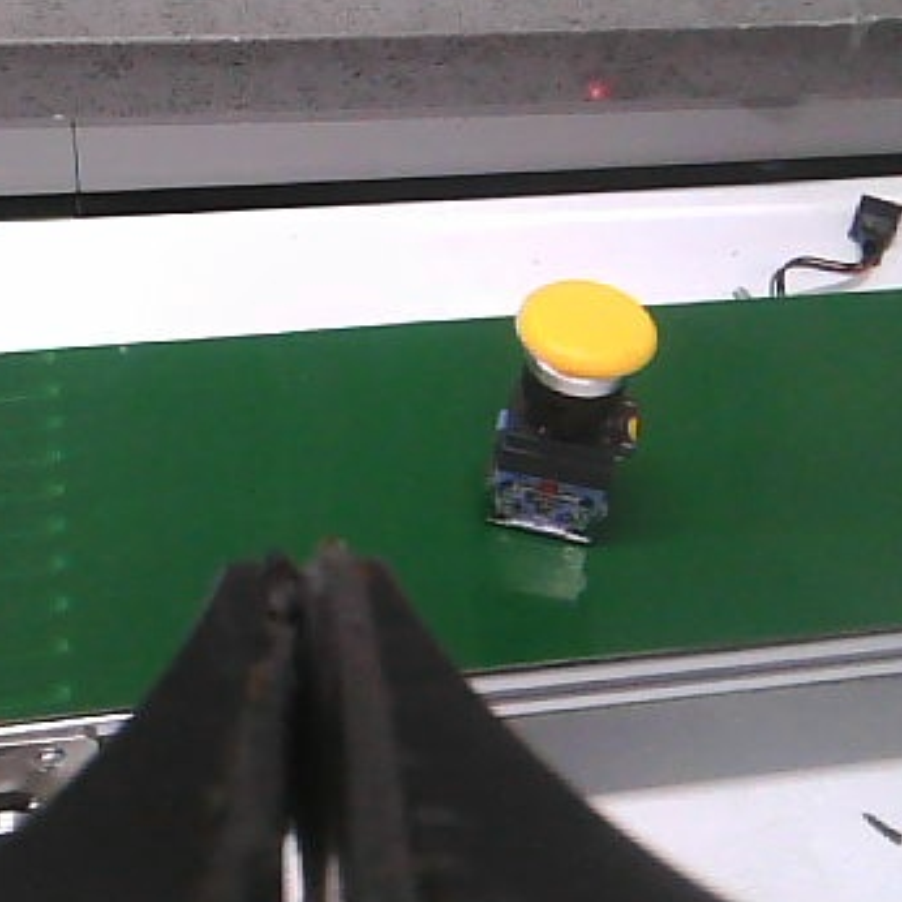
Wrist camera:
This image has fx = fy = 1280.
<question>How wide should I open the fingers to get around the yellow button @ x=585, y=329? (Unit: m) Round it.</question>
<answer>0.04 meters</answer>
